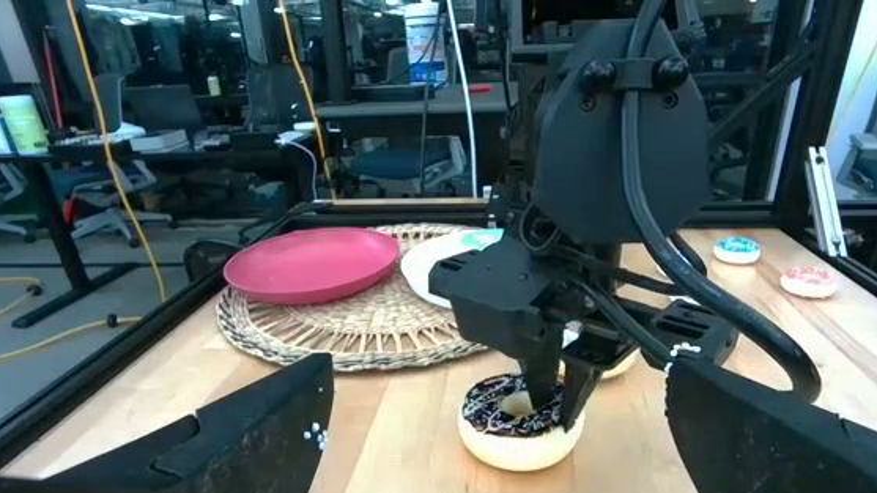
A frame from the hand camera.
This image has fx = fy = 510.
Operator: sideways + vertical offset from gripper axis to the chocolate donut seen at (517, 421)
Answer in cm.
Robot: Right 2.7 cm and down 13.1 cm
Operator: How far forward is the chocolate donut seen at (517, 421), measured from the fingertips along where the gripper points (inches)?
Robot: 6.9 in
